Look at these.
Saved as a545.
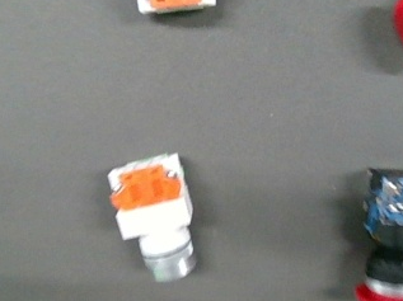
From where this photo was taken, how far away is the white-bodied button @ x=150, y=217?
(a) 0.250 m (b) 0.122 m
a
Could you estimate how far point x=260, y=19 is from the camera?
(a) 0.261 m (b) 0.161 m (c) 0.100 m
a
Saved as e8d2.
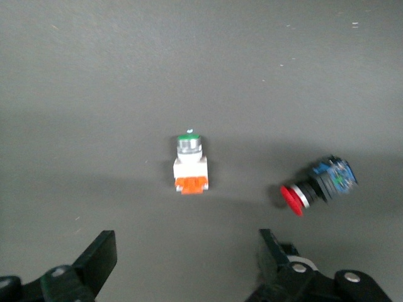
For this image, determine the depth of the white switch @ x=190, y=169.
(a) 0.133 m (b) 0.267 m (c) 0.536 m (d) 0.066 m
b
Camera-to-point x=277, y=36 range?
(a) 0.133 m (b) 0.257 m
b
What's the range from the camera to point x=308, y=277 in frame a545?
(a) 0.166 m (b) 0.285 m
b
